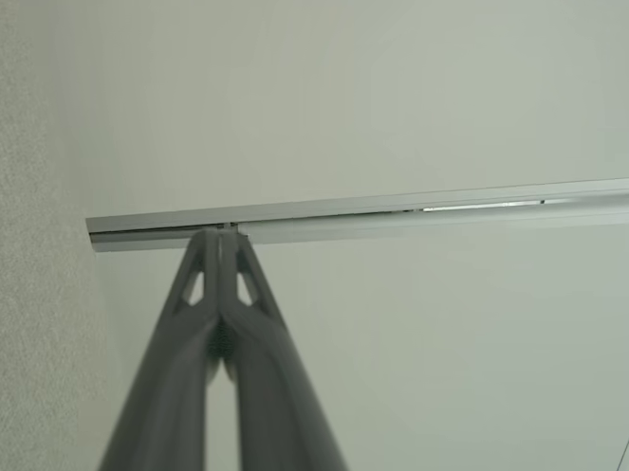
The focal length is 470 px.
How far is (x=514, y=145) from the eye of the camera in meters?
0.753

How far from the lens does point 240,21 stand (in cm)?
59.9

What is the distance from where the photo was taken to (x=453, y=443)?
99.4cm

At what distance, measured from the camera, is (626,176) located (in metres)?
0.815

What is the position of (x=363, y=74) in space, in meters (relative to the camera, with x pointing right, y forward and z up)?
(0.069, 0.662, 0.227)

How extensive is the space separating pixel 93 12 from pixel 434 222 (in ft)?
1.945

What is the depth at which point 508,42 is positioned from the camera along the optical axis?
26.57 inches

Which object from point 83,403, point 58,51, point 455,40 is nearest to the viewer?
point 83,403

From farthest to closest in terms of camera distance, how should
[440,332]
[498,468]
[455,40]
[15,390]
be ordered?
[498,468], [440,332], [455,40], [15,390]

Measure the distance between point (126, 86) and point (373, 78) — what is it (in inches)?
13.70

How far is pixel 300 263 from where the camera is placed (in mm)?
793

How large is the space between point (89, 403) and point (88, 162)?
425 mm

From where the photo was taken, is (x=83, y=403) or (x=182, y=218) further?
(x=182, y=218)

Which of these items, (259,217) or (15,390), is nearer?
(15,390)

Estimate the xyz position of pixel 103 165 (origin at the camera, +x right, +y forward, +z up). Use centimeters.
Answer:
(-31.8, 66.2, 10.7)

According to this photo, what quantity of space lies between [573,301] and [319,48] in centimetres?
61.0

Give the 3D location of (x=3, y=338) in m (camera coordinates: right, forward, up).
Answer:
(-0.173, 0.238, -0.059)

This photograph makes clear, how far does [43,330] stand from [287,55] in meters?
0.488

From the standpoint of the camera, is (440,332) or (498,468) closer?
(440,332)

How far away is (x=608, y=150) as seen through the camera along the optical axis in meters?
0.782

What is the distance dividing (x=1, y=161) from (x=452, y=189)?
0.658 metres

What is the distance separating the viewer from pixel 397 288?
83.2 centimetres

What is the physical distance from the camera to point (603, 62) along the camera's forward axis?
71.4cm
